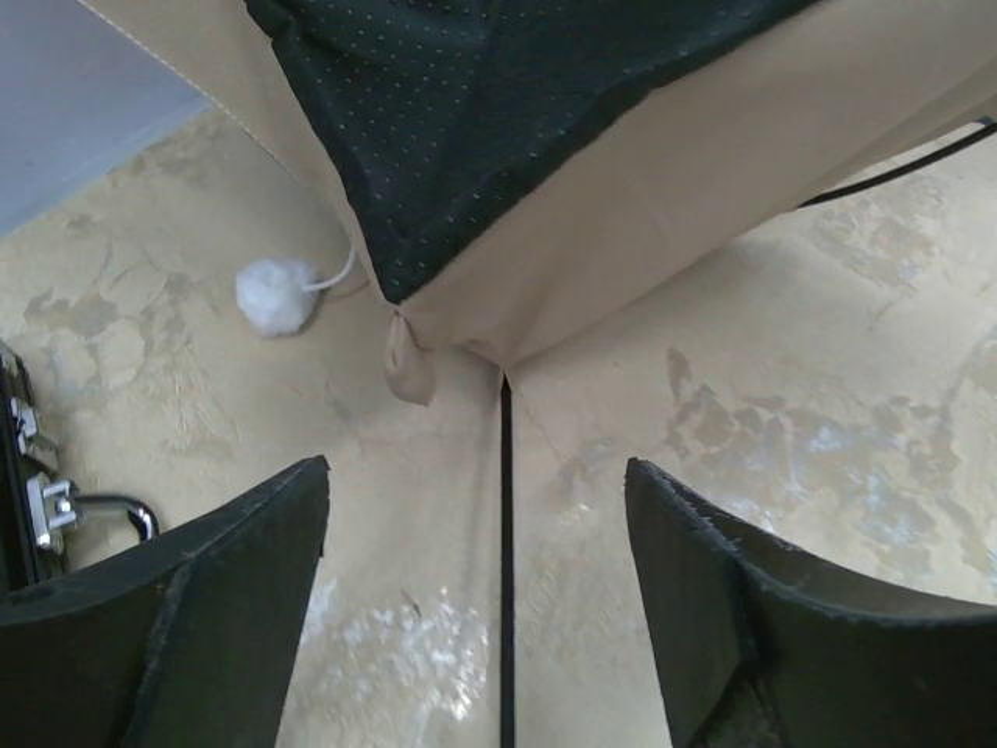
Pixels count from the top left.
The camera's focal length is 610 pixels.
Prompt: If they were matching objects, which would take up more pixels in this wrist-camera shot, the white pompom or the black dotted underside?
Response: the black dotted underside

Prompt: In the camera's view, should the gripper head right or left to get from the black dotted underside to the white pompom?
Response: left

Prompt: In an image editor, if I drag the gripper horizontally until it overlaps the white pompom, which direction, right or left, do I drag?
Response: left

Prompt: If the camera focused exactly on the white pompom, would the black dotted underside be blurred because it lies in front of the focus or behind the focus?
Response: in front of the focus

